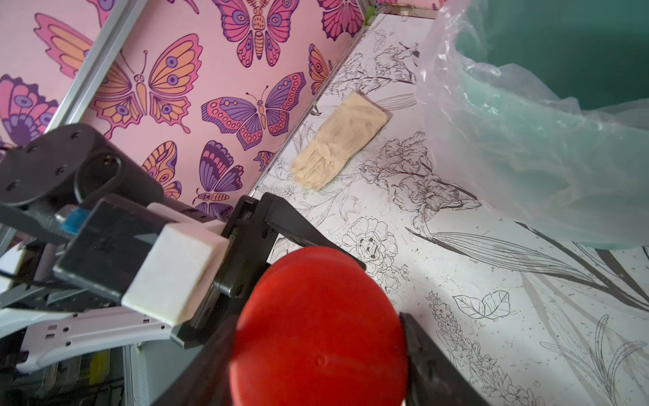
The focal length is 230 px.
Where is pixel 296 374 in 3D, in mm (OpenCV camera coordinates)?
(-7, 53, 73)

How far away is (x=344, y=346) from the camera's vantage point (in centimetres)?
7.6

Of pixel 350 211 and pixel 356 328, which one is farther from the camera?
pixel 350 211

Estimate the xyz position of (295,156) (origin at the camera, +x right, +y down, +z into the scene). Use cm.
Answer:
(-6.3, -10.7, 61.2)

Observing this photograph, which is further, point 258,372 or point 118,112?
point 118,112

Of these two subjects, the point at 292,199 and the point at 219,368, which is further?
the point at 292,199

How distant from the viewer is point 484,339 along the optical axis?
305mm

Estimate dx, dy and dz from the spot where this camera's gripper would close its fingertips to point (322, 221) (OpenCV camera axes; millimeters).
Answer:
(7, -5, 409)

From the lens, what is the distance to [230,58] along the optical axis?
530 mm

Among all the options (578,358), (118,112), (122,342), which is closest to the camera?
(578,358)

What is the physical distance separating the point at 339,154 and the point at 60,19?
522 mm

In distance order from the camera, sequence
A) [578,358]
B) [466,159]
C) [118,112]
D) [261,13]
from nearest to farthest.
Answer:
[466,159], [578,358], [118,112], [261,13]

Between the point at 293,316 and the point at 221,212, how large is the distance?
73.0cm

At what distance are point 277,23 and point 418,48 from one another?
1.090ft

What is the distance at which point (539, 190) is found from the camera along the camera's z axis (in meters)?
0.152

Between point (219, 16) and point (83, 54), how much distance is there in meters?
0.251

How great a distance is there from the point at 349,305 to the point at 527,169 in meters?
0.151

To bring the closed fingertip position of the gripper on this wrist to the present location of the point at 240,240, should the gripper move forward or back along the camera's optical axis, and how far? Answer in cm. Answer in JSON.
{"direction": "forward", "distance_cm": 6.2}

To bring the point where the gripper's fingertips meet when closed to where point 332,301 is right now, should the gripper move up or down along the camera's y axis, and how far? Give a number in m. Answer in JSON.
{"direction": "up", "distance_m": 0.017}

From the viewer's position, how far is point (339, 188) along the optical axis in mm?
506

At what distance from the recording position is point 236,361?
3.06 inches

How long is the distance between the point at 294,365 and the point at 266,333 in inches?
0.53

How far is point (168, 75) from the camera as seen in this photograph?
481 mm

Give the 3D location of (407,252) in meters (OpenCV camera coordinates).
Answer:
(0.151, 0.085, 0.390)

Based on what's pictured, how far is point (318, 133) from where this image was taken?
0.572 m

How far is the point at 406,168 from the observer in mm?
434

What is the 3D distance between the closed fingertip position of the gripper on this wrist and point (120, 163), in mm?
146
